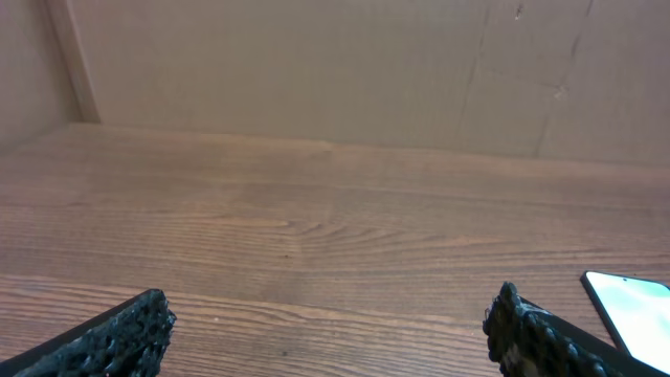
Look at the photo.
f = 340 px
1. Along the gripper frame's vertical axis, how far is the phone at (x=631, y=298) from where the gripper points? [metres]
down: 0.156
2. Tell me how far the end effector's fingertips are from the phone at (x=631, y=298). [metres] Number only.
0.357
